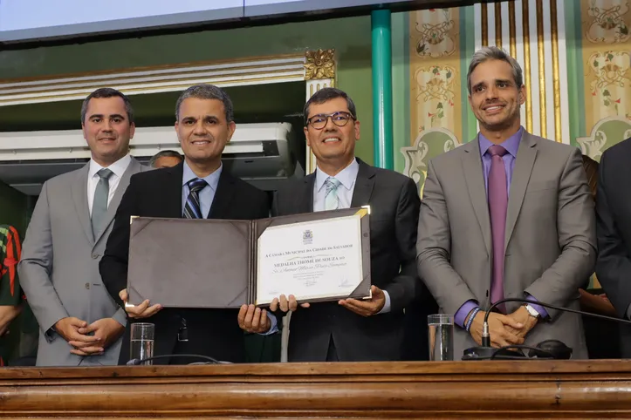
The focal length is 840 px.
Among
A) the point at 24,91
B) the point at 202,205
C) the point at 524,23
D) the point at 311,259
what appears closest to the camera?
the point at 311,259

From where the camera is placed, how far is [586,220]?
2250 millimetres

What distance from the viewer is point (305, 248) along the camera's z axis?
215cm

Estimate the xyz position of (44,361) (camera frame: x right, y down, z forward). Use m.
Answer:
(-0.83, 0.46, 2.56)

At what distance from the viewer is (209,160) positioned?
2.55 metres

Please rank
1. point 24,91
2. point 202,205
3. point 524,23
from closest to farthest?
point 202,205 → point 524,23 → point 24,91

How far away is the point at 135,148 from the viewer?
4273mm

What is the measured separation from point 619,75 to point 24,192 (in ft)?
10.5

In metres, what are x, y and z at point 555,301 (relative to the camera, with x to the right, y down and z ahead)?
(0.61, 0.23, 2.14)

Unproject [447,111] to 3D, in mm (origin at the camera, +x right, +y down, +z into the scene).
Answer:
(591, -441, 3779)

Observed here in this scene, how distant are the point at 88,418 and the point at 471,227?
1.20 m

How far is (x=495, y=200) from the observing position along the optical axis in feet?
7.68

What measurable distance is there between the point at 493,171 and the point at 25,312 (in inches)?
109

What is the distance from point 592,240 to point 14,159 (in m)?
3.34

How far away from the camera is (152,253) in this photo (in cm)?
224

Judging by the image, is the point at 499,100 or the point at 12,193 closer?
the point at 499,100

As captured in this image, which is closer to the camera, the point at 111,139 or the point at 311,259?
the point at 311,259

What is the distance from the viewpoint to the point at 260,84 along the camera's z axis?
4074 mm

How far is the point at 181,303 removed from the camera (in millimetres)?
2189

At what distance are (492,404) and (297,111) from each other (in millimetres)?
2913

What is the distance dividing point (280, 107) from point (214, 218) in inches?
68.8

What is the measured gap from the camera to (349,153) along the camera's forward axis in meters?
2.51

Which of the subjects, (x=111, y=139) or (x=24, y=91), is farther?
(x=24, y=91)
